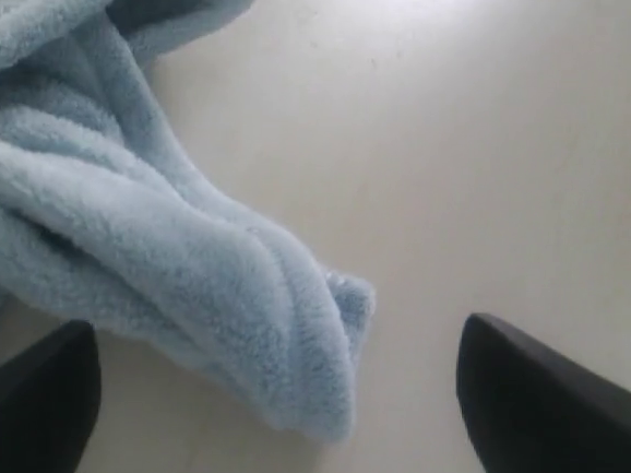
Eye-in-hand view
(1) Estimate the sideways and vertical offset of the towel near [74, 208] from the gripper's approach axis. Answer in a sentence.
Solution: The alignment correction needed for the towel near [74, 208] in the tool frame is 2.3 inches left and 1.1 inches up.
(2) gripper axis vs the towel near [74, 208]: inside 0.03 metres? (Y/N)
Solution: N
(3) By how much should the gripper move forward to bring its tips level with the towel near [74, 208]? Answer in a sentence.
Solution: Moving straight along its axis, the tool tip reaches the level of the towel near [74, 208] after 1.6 inches.
